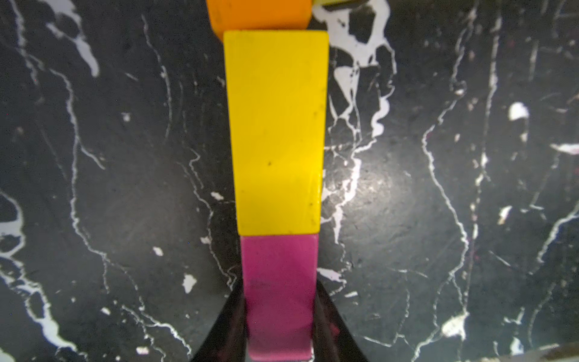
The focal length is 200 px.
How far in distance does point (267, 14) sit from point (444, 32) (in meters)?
0.062

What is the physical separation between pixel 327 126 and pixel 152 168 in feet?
0.230

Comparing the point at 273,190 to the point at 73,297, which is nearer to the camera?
the point at 273,190

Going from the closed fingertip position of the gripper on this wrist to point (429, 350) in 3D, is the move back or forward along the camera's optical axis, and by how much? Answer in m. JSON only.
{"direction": "forward", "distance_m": 0.018}

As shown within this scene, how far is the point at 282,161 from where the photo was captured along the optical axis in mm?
64

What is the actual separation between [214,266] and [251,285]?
0.025 metres

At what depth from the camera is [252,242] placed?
72mm

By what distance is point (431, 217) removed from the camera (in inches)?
3.53

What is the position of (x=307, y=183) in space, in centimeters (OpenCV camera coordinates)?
(0.8, 0.2, 6.6)

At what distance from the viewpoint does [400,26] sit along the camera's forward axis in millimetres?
69

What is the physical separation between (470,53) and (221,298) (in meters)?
0.139

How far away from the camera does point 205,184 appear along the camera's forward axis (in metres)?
0.082

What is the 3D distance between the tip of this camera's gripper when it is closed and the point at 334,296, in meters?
0.026

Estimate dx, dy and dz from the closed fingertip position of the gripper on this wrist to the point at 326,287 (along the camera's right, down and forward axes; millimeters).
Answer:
(21, 0, 3)

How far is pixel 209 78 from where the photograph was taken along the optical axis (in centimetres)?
7.1

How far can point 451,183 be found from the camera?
0.085 m

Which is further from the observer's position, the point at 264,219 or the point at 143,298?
the point at 143,298

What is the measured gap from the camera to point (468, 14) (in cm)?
6.8

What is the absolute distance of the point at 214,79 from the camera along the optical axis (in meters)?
0.071

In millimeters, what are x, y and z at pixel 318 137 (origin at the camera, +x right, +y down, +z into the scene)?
(11, -11, 62)

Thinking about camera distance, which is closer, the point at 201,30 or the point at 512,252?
the point at 201,30

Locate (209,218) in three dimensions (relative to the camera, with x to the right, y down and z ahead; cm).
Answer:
(-3.2, 1.6, 8.6)

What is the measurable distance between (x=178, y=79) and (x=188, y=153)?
0.025m

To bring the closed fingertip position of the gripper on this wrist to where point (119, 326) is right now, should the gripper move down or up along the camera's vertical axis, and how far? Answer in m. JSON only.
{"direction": "down", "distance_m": 0.020}

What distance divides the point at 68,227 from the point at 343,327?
0.378 ft
